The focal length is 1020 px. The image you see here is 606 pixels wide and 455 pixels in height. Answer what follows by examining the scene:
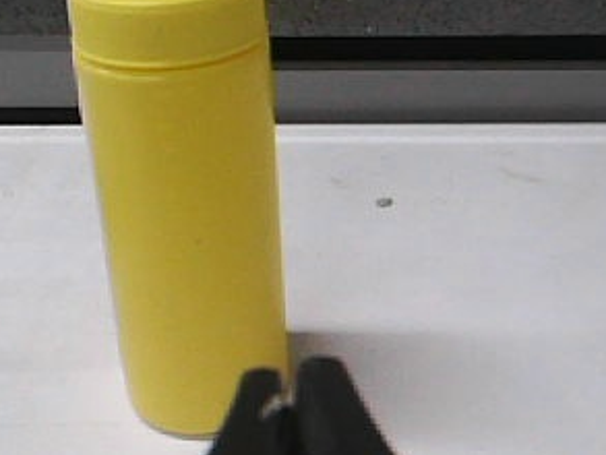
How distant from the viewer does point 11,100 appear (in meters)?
0.607

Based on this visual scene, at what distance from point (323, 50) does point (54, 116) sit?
0.549ft

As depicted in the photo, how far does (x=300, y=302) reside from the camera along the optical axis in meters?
0.446

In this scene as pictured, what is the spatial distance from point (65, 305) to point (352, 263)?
0.130m

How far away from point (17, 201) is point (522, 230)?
25.6cm

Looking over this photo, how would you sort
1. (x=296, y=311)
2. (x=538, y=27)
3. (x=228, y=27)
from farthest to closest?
(x=538, y=27), (x=296, y=311), (x=228, y=27)

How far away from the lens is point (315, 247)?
19.06 inches

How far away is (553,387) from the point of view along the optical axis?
394 mm

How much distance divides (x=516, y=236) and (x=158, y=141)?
0.226m

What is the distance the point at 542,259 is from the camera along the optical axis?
467 millimetres

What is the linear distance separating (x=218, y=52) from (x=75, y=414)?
0.159m

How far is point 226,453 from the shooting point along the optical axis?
0.302 feet

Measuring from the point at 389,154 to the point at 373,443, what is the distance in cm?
47.1

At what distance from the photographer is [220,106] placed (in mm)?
316

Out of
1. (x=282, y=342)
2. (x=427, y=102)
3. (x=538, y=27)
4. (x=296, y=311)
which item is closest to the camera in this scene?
(x=282, y=342)

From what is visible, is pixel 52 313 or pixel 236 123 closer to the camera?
pixel 236 123

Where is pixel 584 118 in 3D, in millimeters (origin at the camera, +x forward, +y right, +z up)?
(593, 164, 63)

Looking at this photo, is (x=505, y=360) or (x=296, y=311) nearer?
(x=505, y=360)

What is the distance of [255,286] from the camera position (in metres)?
0.363

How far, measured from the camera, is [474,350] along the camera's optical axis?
414 mm

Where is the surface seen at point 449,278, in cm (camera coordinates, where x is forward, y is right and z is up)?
(45.9, 6.6, -2.2)

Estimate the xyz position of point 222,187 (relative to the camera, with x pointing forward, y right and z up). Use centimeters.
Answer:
(33.0, -2.6, 1.3)
